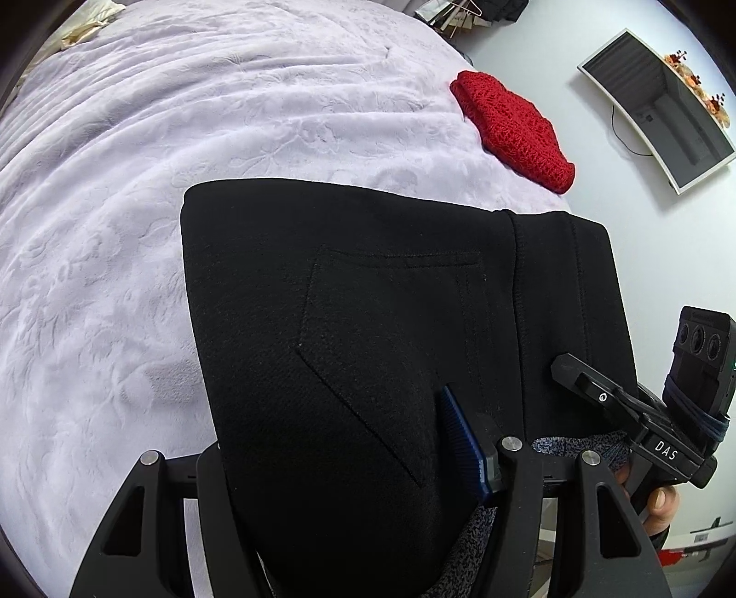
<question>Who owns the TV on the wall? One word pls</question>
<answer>Unknown</answer>
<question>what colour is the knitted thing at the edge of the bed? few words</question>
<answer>bright red</answer>
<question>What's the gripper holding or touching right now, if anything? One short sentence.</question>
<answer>It's holding a black garment with a stitched pocket.</answer>
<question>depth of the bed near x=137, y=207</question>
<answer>around 147mm</answer>
